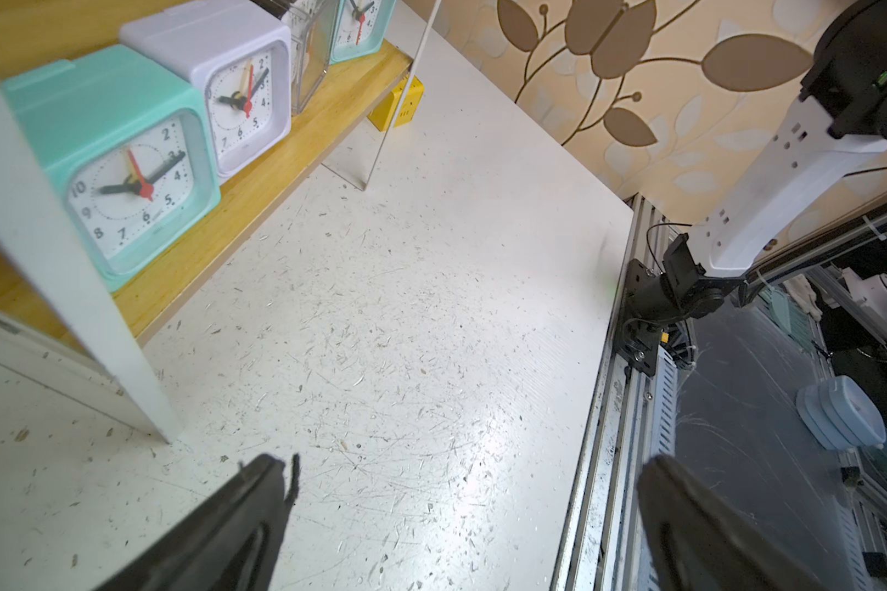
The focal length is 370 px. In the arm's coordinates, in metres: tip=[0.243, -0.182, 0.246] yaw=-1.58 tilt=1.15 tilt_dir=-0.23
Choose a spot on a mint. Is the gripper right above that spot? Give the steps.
Mint: at (123, 165)
Where the gripper would land: (322, 524)
Offset right in the picture ≈ -0.115 m
Offset up in the picture ≈ 0.083 m
Picture right, in the arm's axes = (cos(yaw), sin(yaw)) = (cos(-1.58), sin(-1.58)) = (-0.009, -1.000)
Picture up, in the arm's axes = (-sin(yaw), cos(yaw)) = (1.000, -0.009)
Move = offset right × picture right + offset up × picture up = -0.115 × (-0.009, -1.000) + 0.083 × (1.000, -0.009) = (0.084, 0.114) m
Goal = tip + move = (0.243, -0.182) + (0.084, 0.114) = (0.327, -0.068) m
Length of the move = √(0.084² + 0.114²) = 0.142 m
Lined up (within 0.02 m)? 0.142 ≥ 0.02, so no
